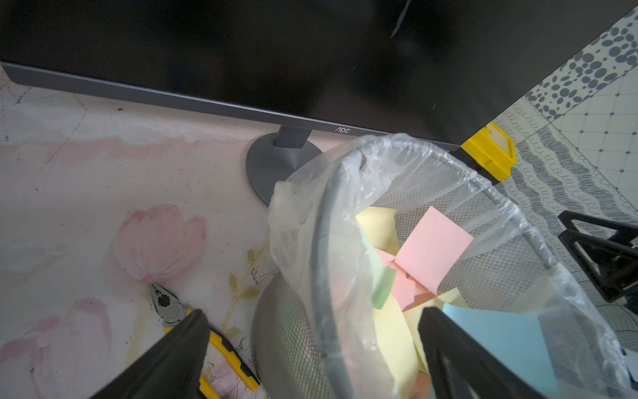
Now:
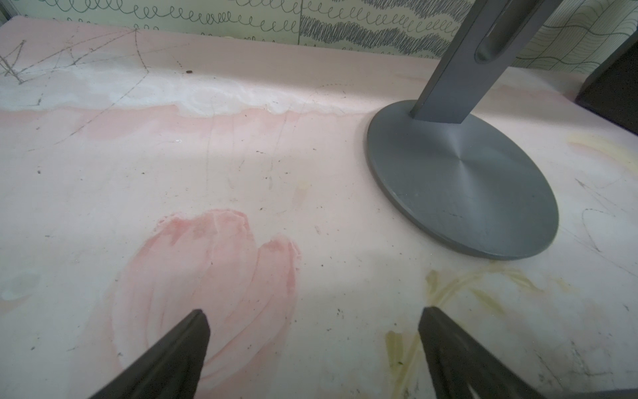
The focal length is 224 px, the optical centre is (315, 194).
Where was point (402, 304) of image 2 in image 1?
[256, 239]
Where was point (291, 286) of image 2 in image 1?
[204, 236]
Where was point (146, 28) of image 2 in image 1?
hidden
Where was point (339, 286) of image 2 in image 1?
[227, 234]
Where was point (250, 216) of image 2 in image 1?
[179, 206]
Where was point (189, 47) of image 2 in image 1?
hidden
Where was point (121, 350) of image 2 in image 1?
[125, 267]
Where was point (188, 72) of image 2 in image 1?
[119, 109]
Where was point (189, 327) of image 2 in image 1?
on the gripper
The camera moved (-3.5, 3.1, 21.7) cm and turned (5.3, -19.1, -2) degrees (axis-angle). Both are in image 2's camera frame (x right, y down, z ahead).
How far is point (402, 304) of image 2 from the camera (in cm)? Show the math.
Same point in image 1: (256, 239)
Lens distortion: small, but non-square pixels can throw off triangulation
Depth ≈ 15.5 cm
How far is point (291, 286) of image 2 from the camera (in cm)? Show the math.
Same point in image 1: (204, 236)
Lens distortion: small, but non-square pixels can throw off triangulation
Depth ≈ 15.0 cm
